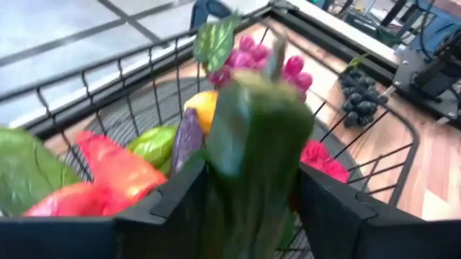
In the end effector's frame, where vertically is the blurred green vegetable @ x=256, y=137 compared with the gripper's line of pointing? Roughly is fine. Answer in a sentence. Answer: Moving 26 millimeters up aligns it.
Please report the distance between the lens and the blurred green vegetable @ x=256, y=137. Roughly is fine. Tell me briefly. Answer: Depth: 82 millimeters.
